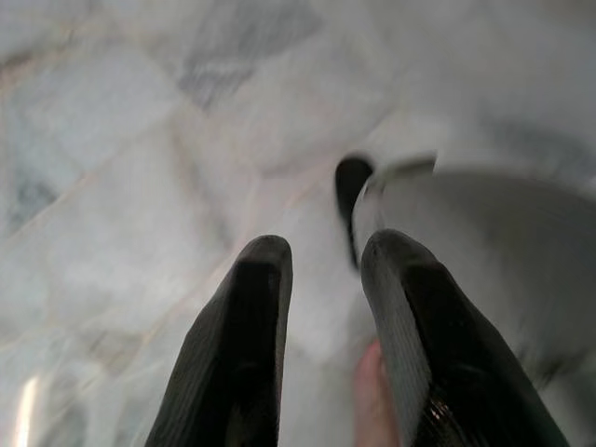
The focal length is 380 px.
| 3D dist the point at 112,371 to the point at 350,134 | 59.9 cm |
| the point at 349,346 to the point at 390,261 straight line | 59.7 cm |
| the point at 370,295 observed depth | 10.2 cm |
| camera depth of the point at 349,346 | 64.0 cm |
| measured depth of the point at 350,134 | 61.9 cm |
| deeper object, the point at 390,261 vs the point at 191,150 | The point at 191,150 |
| point-to-point distance the point at 370,295–the point at 191,150 | 59.8 cm |
| depth of the point at 112,285 | 67.4 cm |
